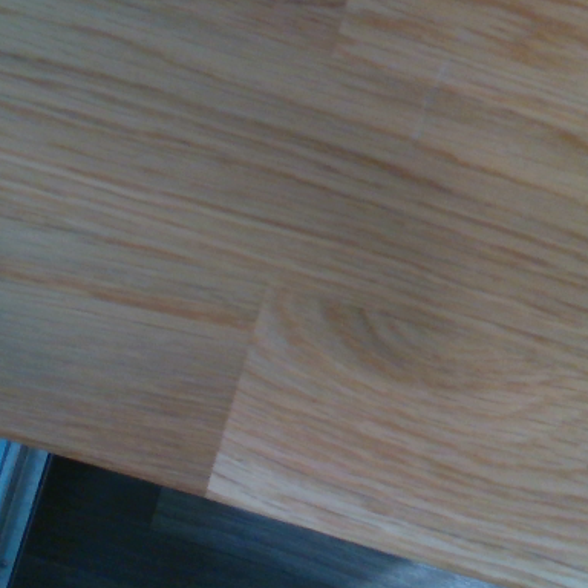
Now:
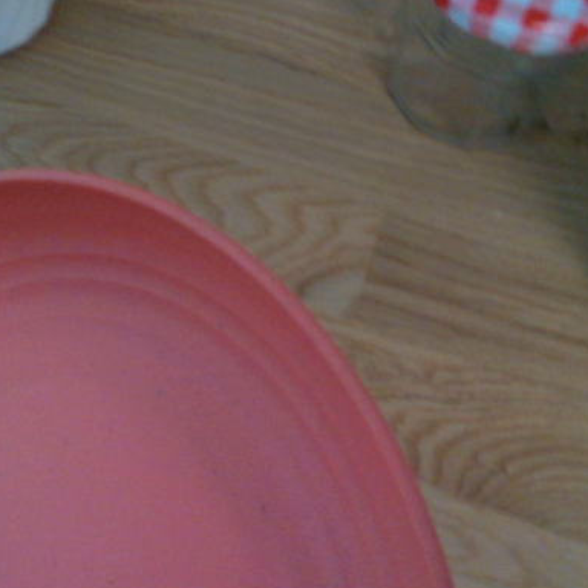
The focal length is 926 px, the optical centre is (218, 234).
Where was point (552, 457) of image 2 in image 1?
out of view
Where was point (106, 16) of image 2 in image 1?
out of view
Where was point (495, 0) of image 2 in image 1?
out of view
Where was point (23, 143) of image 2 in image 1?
out of view
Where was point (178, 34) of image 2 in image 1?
out of view
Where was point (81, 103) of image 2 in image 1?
out of view
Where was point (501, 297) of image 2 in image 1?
out of view
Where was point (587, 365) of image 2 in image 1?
out of view
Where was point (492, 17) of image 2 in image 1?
out of view
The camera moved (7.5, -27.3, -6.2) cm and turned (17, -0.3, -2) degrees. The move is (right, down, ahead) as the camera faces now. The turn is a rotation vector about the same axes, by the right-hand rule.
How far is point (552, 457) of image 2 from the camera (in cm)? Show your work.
In image 1: out of view, so can't triangulate
Depth by eye ≈ 34.2 cm
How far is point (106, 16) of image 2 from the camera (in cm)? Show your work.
In image 1: out of view, so can't triangulate
Depth by eye ≈ 40.3 cm
